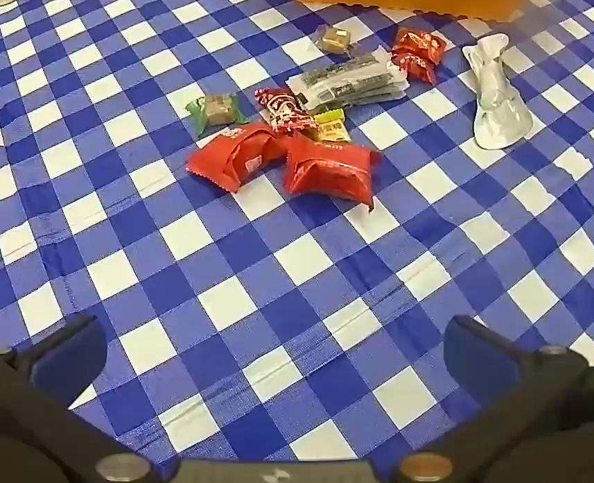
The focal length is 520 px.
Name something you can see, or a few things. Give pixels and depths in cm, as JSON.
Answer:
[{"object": "checked table", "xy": [357, 281], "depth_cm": 32.0}, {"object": "snacks", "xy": [288, 129], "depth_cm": 36.6}]

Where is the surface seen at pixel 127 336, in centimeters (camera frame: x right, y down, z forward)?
(-10.3, 6.0, 30.2)

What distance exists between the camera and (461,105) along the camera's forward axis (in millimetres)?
396

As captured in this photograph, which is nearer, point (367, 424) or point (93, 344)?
point (93, 344)

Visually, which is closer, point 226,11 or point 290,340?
point 290,340

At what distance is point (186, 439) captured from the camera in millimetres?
271

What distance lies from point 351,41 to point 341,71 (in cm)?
5.9

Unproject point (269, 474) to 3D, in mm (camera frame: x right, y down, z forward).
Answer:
(-3, 31, 64)

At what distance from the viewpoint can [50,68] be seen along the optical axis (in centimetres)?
42.0

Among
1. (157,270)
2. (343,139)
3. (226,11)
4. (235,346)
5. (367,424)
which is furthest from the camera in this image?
(226,11)

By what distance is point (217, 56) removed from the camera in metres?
0.421

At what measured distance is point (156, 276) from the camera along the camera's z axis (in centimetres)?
32.3

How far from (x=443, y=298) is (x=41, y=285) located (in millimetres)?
260

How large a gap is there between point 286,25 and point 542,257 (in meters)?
0.299

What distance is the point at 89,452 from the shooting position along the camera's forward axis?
65 millimetres

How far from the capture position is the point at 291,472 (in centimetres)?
6.4

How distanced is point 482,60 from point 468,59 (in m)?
0.013

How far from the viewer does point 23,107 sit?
1.293 feet
